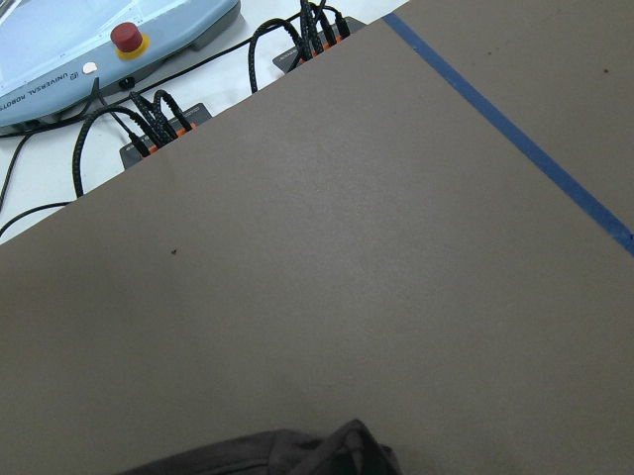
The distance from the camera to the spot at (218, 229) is 29.1 cm.
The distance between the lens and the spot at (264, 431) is 23.2 cm.
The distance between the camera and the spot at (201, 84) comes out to 48.0 cm.
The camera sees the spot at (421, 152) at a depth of 29.1 cm.
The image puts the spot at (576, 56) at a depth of 30.4 cm.
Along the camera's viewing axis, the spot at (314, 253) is 27.3 cm out.
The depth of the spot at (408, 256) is 26.3 cm.
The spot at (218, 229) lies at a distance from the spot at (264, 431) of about 12.5 cm.
